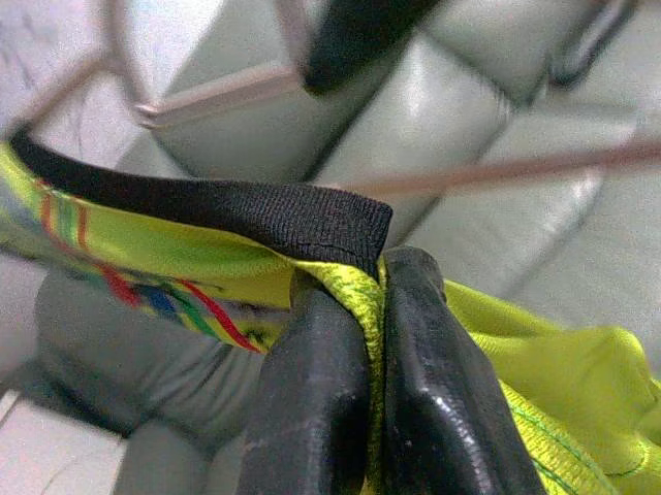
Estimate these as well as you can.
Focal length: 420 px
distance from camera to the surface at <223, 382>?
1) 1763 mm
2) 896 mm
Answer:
2
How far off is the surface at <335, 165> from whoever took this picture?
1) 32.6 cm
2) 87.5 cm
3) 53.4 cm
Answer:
2
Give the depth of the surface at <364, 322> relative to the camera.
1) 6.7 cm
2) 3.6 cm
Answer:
1
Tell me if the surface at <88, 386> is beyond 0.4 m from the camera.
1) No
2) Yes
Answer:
2
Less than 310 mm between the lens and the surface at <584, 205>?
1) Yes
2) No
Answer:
2
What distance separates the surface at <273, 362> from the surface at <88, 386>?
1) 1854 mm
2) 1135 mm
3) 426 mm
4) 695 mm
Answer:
2
